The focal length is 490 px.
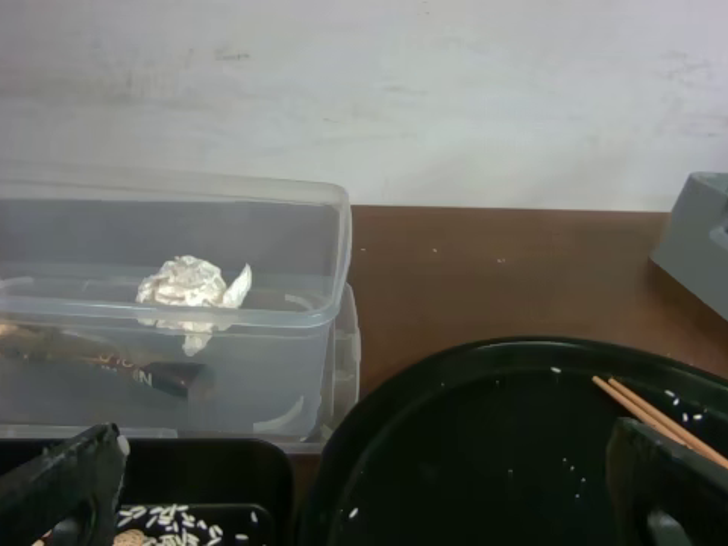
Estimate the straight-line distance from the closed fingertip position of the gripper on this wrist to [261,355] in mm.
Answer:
169

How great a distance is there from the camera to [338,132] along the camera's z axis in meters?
0.582

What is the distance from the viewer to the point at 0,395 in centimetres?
27.5

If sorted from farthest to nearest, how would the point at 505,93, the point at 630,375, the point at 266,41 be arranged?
the point at 505,93
the point at 266,41
the point at 630,375

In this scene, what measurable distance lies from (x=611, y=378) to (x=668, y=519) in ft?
1.052

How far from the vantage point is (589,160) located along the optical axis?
25.30 inches

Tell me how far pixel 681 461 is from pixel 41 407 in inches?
12.29

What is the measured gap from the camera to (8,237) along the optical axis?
16.36 inches

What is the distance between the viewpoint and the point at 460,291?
471 millimetres

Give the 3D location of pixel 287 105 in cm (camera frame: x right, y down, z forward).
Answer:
(-8.7, -19.0, 56.0)

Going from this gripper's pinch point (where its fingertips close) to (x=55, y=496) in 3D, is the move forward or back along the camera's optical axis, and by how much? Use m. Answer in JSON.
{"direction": "back", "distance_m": 0.020}

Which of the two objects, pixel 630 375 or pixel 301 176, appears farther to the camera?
pixel 301 176

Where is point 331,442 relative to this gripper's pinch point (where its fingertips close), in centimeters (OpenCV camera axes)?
(-1.9, 6.1, 18.2)

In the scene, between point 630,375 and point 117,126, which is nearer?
point 630,375

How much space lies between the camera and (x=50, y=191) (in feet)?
1.348

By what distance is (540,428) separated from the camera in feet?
1.053

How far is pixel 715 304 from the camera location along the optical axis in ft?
1.554

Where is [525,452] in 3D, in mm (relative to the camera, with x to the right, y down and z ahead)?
(101, 112, 304)

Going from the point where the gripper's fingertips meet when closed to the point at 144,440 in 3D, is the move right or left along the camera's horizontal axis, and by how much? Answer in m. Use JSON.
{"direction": "left", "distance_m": 0.109}

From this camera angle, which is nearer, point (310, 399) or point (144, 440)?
point (144, 440)

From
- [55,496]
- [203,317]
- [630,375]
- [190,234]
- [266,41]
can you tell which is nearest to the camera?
[55,496]

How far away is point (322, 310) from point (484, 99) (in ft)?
1.455

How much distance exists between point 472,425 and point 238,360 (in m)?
0.158

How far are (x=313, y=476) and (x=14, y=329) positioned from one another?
174 millimetres

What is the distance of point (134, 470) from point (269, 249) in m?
0.223

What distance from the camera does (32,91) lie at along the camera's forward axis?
518 millimetres

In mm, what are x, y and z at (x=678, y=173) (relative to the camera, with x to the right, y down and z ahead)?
(436, -138, 671)
